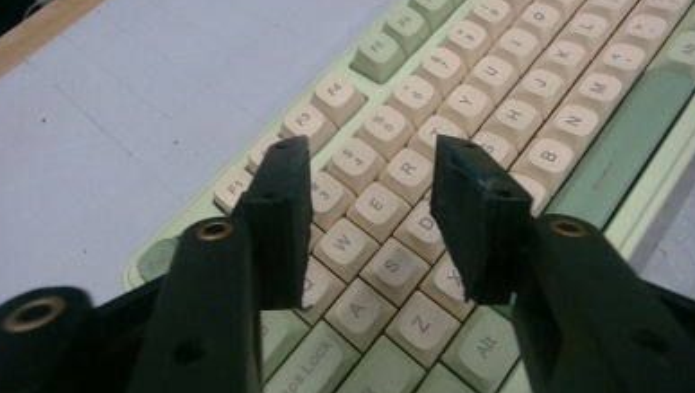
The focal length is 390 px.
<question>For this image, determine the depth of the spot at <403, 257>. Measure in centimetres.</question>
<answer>It's 13.2 centimetres away.</answer>
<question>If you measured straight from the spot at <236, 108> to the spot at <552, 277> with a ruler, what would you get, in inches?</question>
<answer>My estimate is 7.7 inches.</answer>
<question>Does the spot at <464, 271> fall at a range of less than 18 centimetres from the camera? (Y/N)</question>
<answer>Y</answer>
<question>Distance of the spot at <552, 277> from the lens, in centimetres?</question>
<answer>6.8 centimetres or so.</answer>
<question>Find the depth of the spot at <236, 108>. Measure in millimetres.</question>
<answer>Approximately 223 millimetres.</answer>
